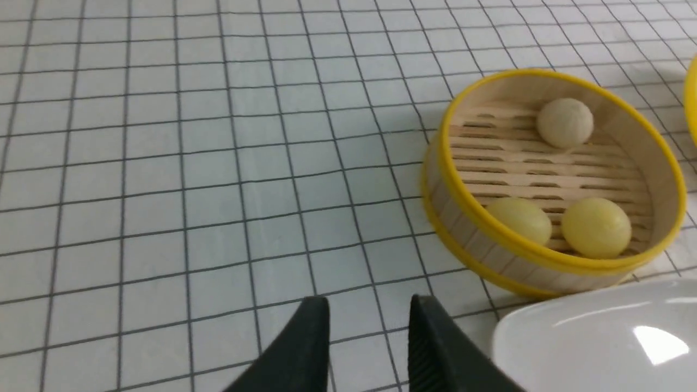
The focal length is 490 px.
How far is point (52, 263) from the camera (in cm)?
38.2
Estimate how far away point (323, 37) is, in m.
0.581
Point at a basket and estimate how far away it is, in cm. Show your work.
Position in the image: (523, 263)
Edges: (439, 129), (666, 247)
Span in pixels = √((666 − 439)² + (247 − 129)²) = 256 px
Physical span ≈ 20.7 cm
Depth = focal length × physical span ÷ span in pixels = 490 × 20.7 ÷ 256 = 39.6 cm
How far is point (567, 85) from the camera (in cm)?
49.0
